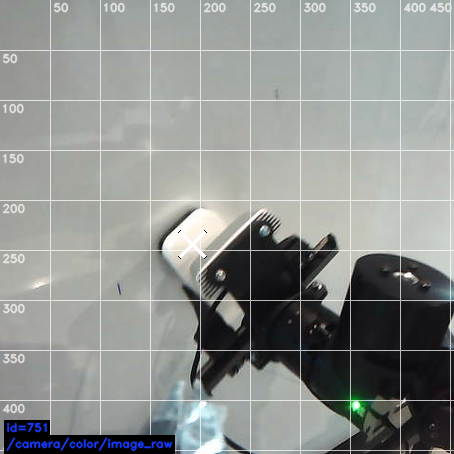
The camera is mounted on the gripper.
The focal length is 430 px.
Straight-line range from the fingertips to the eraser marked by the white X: 29 centimeters.
